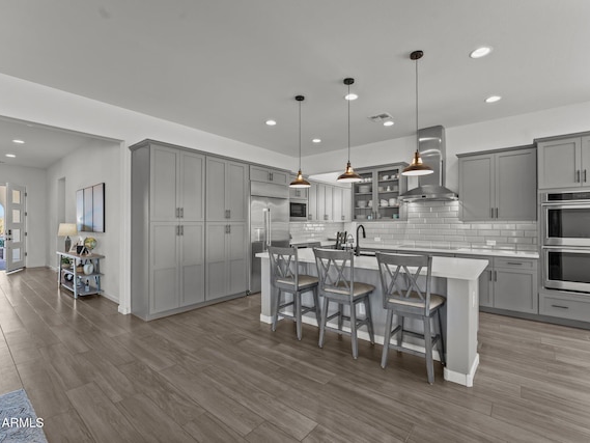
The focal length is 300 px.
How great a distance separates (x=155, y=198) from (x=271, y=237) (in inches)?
88.3

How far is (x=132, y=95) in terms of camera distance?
3.83 meters

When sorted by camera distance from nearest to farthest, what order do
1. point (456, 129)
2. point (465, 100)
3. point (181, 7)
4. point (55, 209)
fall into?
point (181, 7) → point (465, 100) → point (456, 129) → point (55, 209)

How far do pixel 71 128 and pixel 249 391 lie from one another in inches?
150

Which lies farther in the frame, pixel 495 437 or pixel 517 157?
pixel 517 157

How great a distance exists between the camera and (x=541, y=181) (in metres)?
3.88

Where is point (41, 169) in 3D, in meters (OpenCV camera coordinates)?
(-7.39, -1.52, 8.78)

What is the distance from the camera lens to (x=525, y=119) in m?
4.40

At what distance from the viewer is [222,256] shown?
16.3 ft

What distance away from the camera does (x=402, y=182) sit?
212 inches

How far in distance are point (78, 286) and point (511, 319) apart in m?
7.15

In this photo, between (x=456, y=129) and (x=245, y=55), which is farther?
(x=456, y=129)

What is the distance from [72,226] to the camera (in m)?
6.46

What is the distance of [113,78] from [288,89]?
198 centimetres

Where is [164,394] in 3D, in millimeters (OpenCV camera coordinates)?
(-1017, 1352, 2326)

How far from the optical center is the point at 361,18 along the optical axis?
2.35m

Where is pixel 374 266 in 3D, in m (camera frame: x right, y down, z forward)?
(0.80, 0.45, 2.94)

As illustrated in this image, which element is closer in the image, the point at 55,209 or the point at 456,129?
the point at 456,129

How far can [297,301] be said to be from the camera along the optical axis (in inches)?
134

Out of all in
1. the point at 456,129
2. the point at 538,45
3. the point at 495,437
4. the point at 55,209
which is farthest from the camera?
the point at 55,209

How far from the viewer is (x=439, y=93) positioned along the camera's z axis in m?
3.71

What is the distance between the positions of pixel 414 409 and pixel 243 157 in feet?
17.1

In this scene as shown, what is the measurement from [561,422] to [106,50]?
470cm
